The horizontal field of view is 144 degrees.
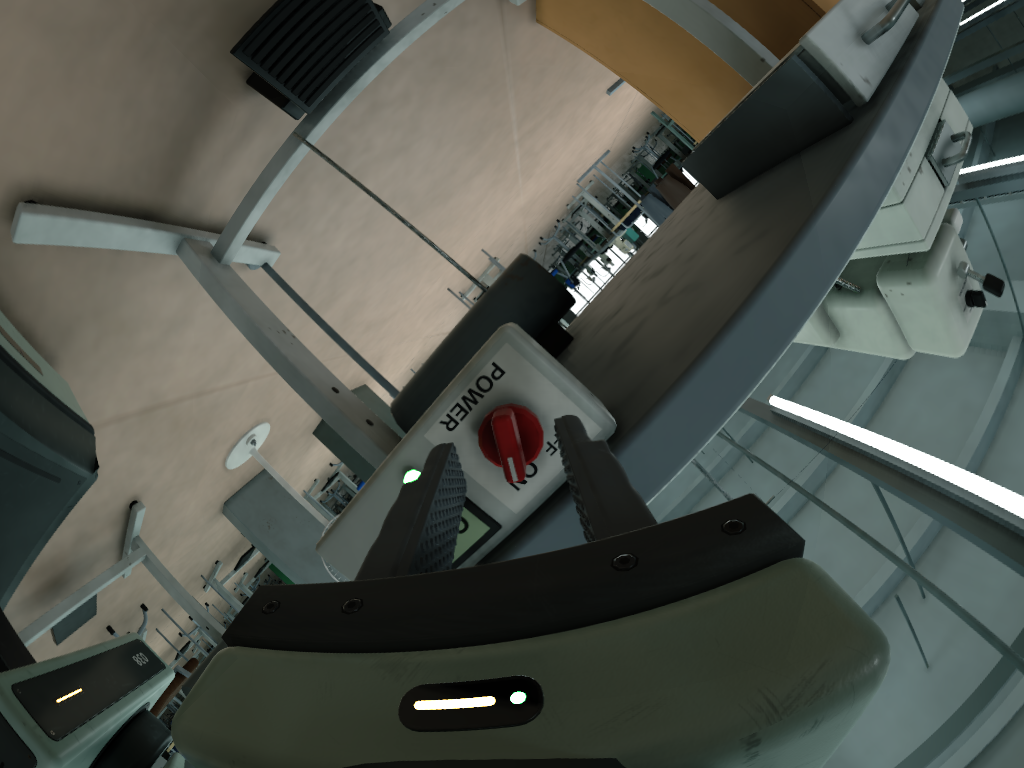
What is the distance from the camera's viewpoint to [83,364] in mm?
514

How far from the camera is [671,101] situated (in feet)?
3.04

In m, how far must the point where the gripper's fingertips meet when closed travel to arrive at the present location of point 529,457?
0.02

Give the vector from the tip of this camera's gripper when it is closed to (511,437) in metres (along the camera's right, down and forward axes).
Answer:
(0.001, -0.008, 0.001)

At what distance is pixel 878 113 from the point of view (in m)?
0.16

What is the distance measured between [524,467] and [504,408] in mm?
30

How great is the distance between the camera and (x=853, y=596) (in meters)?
2.06

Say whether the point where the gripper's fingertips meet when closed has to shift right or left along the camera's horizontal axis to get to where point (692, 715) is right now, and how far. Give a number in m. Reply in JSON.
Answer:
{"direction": "right", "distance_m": 0.021}

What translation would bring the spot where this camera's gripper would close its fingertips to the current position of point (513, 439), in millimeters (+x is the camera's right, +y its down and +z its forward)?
(2, -7, 2)

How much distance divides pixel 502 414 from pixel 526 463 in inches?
1.39

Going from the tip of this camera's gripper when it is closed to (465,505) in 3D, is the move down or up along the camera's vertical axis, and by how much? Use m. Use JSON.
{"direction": "down", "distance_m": 0.037}

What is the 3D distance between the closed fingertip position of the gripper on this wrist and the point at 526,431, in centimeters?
2.2

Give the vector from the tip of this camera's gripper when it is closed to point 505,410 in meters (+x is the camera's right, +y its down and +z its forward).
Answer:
(-0.002, -0.019, 0.009)

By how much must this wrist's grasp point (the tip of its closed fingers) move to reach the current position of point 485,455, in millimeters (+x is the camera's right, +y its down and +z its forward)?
(-12, 5, 23)

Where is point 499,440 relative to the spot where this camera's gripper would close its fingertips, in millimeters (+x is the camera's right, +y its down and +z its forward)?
(-4, -6, 2)

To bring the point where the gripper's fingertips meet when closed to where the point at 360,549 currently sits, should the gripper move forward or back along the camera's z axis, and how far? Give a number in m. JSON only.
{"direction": "forward", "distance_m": 0.050}

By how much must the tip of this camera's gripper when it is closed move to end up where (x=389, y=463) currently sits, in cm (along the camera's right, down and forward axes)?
(-6.9, 1.4, 3.9)

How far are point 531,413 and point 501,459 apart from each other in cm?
3.0

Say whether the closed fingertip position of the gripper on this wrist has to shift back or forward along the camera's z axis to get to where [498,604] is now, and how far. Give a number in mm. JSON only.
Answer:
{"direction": "back", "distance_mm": 123}

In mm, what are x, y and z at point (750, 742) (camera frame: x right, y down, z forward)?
(26, 39, 26)
